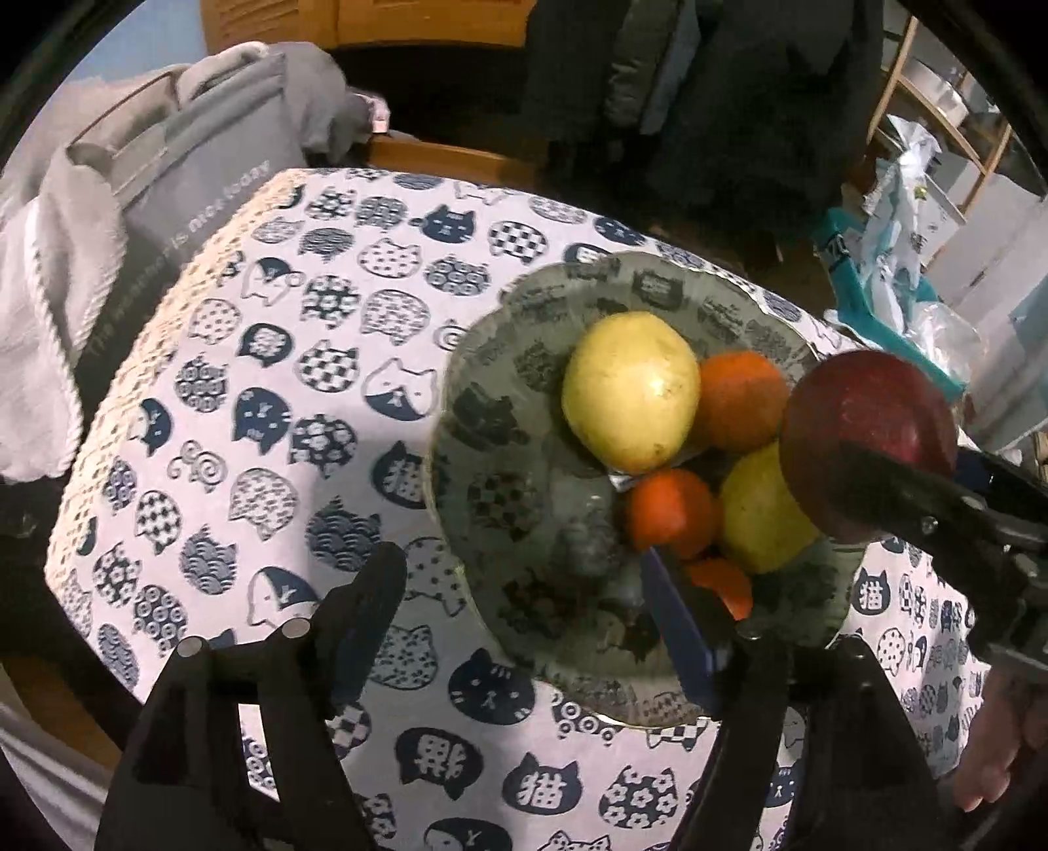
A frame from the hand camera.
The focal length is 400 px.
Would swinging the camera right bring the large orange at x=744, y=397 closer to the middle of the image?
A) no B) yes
B
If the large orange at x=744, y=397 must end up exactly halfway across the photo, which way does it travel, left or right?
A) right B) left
B
